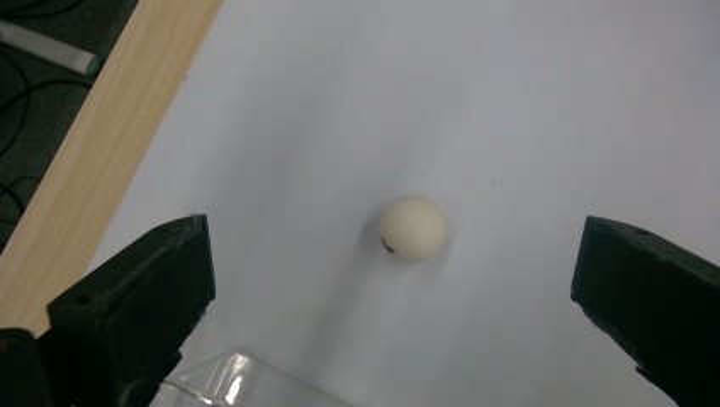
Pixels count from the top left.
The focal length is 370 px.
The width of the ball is 4 cm.
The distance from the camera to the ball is 21 cm.
